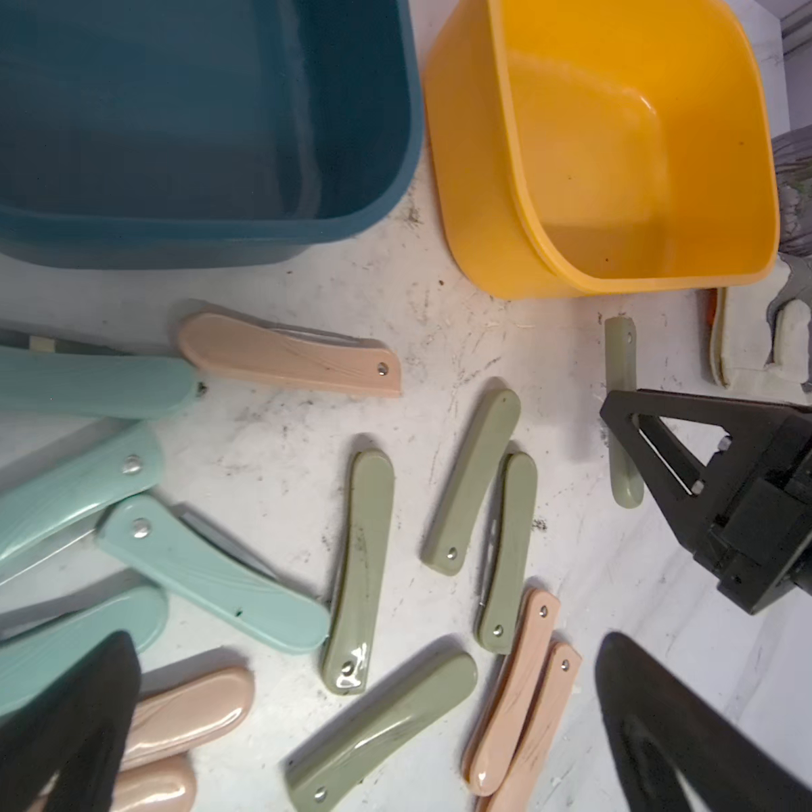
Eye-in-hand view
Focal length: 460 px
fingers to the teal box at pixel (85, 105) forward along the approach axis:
13.2 centimetres.
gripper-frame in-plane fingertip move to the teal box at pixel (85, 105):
Left 10.5 centimetres, up 10.3 centimetres.
